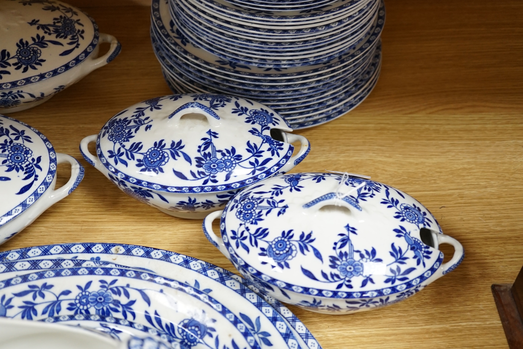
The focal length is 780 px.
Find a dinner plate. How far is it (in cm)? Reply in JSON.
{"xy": [269, 72], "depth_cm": 79.7}
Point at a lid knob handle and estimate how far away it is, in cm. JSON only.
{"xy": [193, 110], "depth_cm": 72.2}
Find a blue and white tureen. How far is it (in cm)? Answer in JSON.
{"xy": [333, 242], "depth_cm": 63.8}
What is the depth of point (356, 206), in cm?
64.8
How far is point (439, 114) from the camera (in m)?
0.865
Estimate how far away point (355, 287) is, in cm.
62.5
